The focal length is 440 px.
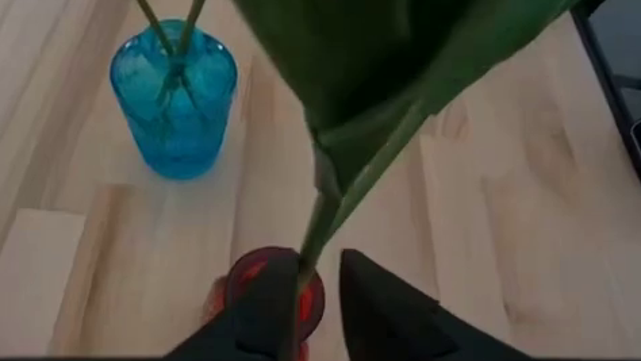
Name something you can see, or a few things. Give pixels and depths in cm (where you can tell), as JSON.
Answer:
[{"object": "teal vase", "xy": [173, 98], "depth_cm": 23.8}, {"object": "broad leaf", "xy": [414, 42]}]

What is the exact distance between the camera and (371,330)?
0.260 feet

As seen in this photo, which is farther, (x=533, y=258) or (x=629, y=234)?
(x=629, y=234)

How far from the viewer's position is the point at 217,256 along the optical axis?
10.84 inches

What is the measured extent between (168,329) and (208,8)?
27.9cm

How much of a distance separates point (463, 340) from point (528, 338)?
0.897ft

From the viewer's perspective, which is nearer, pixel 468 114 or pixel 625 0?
pixel 468 114

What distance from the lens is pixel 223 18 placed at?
386 millimetres

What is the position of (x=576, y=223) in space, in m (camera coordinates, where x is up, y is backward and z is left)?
(-0.034, -0.358, -0.199)

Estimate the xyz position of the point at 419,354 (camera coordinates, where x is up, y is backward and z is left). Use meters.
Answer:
(-0.024, -0.061, -0.014)

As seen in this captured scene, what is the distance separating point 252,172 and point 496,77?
257 mm

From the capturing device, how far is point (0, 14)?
33.3cm

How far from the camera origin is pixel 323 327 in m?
0.27

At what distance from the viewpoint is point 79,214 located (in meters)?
0.27

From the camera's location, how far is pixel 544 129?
1.332 feet

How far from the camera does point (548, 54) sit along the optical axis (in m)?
0.46

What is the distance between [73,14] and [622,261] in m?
0.48

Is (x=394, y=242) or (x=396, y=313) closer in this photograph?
(x=396, y=313)
